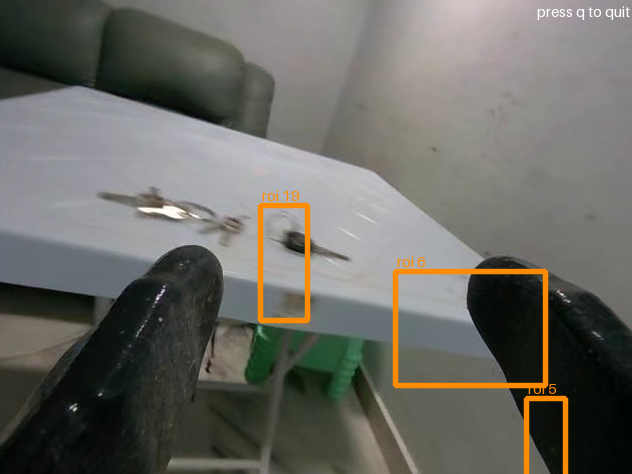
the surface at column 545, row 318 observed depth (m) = 0.07
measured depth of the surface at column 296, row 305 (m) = 0.36
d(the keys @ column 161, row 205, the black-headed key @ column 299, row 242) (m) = 0.15
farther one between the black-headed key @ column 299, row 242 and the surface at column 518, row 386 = black-headed key @ column 299, row 242
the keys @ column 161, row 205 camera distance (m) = 0.42
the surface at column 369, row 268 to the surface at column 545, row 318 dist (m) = 0.39
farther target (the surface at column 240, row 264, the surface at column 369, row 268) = surface at column 369, row 268
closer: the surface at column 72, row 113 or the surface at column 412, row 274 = surface at column 412, row 274
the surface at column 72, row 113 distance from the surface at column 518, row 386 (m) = 0.78
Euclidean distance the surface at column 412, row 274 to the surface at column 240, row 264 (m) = 0.22
